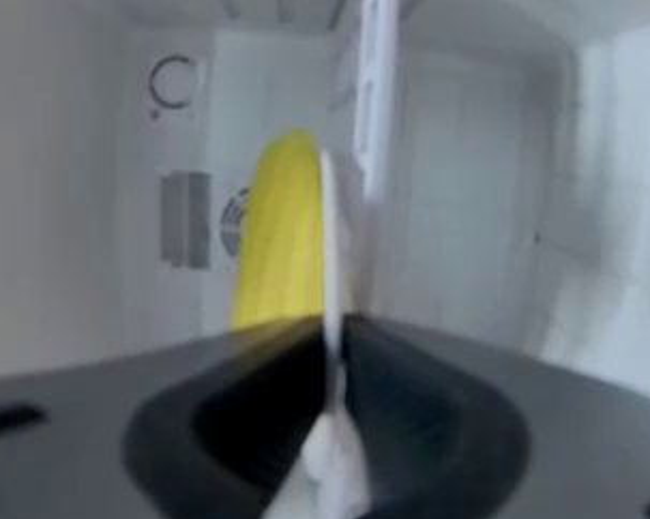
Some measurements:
The point at (101, 337) is how far from the camera in centimetres?
23.8 cm
the depth at the point at (297, 16) in centimetres?
18.1 cm
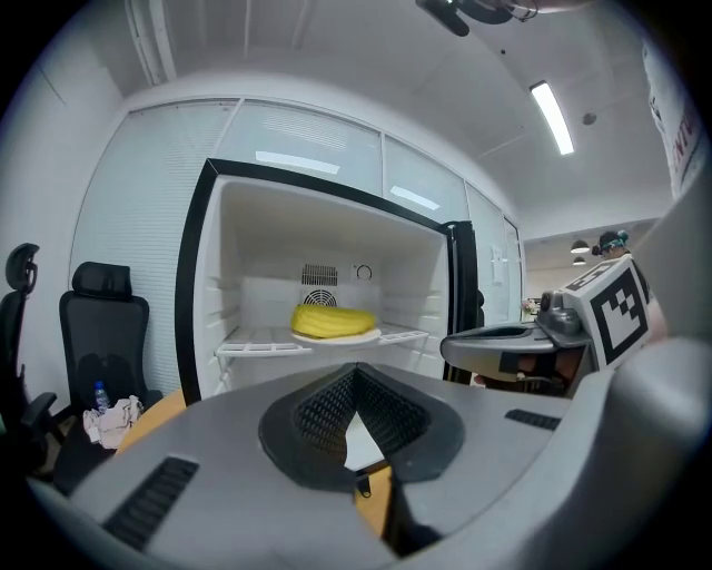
The corn near (332, 323) is how far from the camera in centimetres?
23.4 cm
the depth at the point at (251, 351) in centimetres?
17.1 cm
